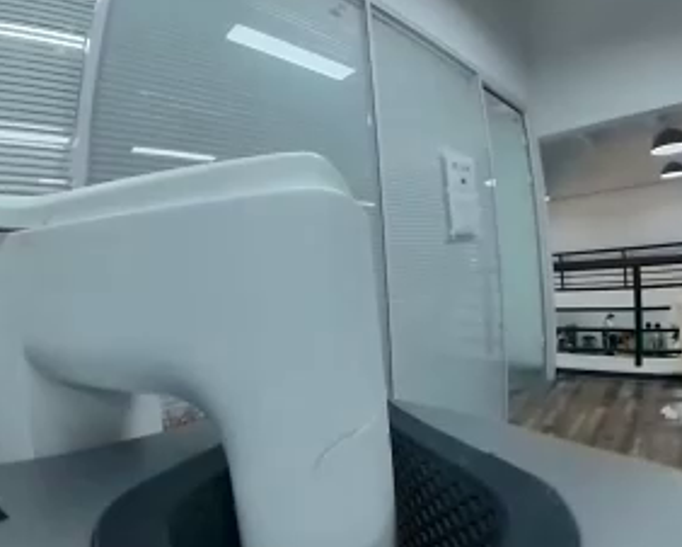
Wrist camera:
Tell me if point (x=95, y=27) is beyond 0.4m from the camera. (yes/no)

yes

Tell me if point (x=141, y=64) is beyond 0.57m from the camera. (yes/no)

yes

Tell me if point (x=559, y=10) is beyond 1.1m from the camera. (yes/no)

yes

